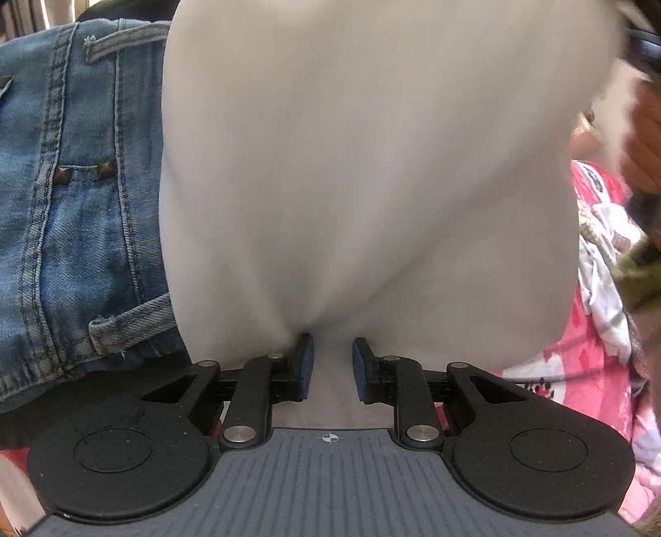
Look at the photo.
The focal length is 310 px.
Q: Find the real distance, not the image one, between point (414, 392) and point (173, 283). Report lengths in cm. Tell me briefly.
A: The distance of point (414, 392) from point (173, 283) is about 9 cm.
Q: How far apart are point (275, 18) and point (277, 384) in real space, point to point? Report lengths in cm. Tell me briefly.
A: A straight line from point (275, 18) to point (277, 384) would be 13 cm long.
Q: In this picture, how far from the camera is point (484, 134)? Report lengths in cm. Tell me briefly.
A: Point (484, 134) is at a depth of 11 cm.
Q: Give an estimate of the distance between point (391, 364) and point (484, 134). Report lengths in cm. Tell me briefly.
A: The 3D distance between point (391, 364) and point (484, 134) comes to 10 cm.
